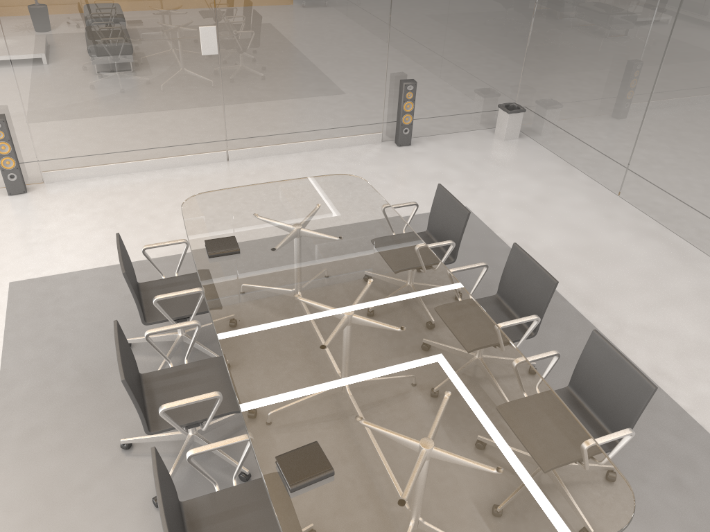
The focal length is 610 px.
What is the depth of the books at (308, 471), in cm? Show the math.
Endpoints: (281, 478), (328, 459)
Real span ~ 19.4 cm
Apparent span = sqrt((328 - 281)**2 + (478 - 459)**2) = 51 px
Distance = focal length * real span / apparent span = 610 * 19.4 / 51 = 232.0 cm
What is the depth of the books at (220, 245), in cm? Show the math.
Endpoints: (206, 249), (238, 244)
Real span ~ 19.2 cm
Apparent span = sqrt((238 - 206)**2 + (249 - 244)**2) = 32 px
Distance = focal length * real span / apparent span = 610 * 19.2 / 32 = 366.0 cm
